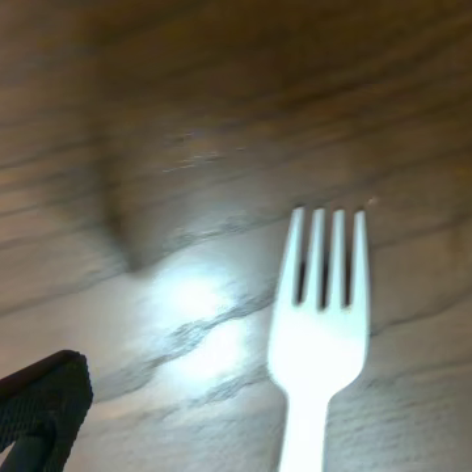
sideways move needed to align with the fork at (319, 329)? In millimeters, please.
Right by 10 millimeters

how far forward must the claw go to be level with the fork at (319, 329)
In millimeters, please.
27 millimeters

